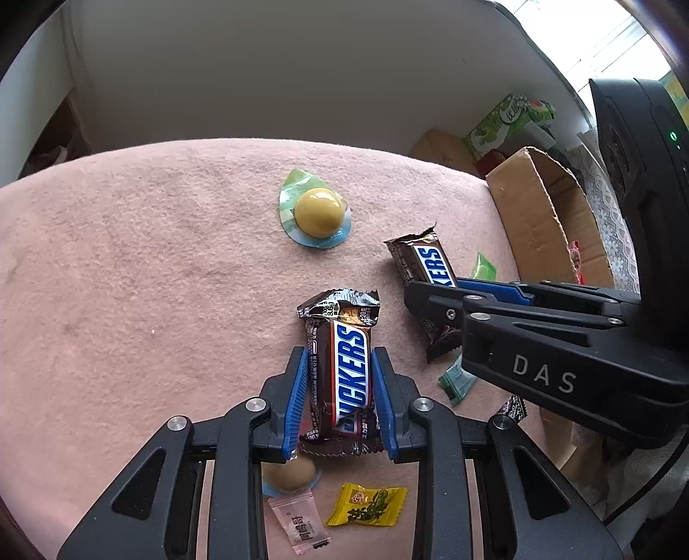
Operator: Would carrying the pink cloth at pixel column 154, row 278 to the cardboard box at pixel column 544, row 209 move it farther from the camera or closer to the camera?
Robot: Farther
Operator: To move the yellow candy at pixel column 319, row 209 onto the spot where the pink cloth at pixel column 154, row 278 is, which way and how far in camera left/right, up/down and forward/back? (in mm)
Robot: Left: 85 mm, down: 37 mm, back: 24 mm
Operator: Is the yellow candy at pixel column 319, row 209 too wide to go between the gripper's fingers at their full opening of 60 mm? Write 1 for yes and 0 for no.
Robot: 0
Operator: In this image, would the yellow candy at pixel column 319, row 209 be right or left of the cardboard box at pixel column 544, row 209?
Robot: Left
